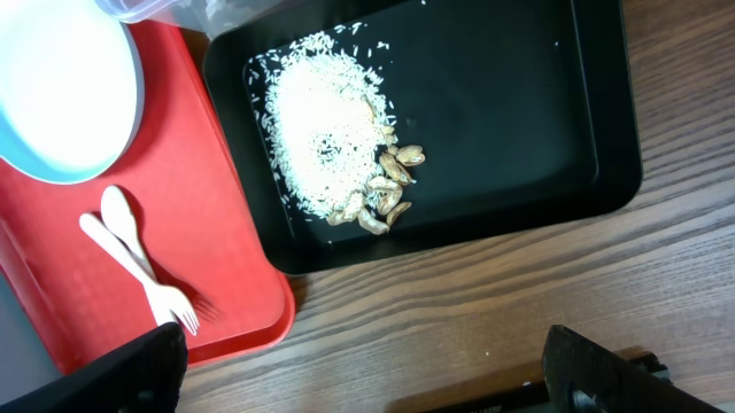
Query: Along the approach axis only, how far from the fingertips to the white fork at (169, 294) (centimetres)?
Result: 21
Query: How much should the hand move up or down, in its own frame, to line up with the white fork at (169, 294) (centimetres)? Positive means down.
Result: 15
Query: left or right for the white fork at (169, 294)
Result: left
